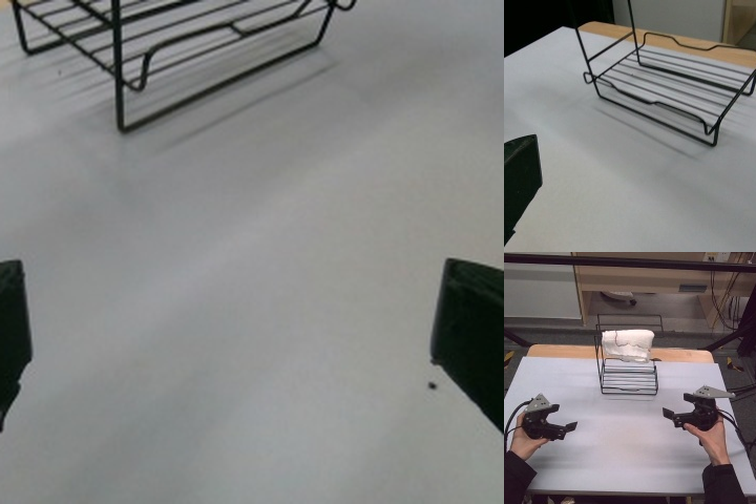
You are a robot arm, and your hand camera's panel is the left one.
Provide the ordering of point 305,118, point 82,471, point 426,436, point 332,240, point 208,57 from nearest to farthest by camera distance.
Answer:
point 82,471
point 426,436
point 332,240
point 305,118
point 208,57

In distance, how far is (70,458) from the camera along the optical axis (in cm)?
15.1

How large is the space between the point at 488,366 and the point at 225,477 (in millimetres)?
108

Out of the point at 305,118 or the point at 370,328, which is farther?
the point at 305,118

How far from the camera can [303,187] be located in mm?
264

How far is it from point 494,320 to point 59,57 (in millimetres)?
312

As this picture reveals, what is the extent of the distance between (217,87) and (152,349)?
7.79 inches

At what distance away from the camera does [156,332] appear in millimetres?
188

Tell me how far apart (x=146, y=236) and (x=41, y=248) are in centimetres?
5.0

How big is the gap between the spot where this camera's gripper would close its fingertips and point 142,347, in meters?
0.085

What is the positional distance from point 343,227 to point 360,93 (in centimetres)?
13.6

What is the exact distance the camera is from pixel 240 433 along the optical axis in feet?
0.562

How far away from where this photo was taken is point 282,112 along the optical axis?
12.03 inches

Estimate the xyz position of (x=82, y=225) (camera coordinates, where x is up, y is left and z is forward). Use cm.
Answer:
(1.3, 8.3, 21.4)

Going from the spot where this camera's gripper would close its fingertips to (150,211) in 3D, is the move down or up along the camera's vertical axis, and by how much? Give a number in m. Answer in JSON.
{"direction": "up", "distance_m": 0.029}

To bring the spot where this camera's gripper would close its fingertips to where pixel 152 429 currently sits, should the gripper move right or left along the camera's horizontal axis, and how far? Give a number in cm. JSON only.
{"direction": "left", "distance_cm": 2.8}

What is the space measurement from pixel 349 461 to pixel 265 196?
13.6 centimetres

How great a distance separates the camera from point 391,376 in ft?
0.658

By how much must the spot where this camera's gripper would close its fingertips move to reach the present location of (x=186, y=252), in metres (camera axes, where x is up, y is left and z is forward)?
(0.007, 0.024, 0.104)

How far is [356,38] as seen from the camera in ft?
1.284

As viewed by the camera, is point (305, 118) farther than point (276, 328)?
Yes

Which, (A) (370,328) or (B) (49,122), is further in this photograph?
(B) (49,122)

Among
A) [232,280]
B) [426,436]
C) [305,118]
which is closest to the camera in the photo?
[426,436]

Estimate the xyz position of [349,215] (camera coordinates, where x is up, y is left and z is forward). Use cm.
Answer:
(2.0, -5.1, 25.7)

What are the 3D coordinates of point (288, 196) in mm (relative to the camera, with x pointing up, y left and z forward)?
(31, -19, 257)

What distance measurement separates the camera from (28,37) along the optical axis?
30.6cm

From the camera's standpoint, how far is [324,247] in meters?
0.239
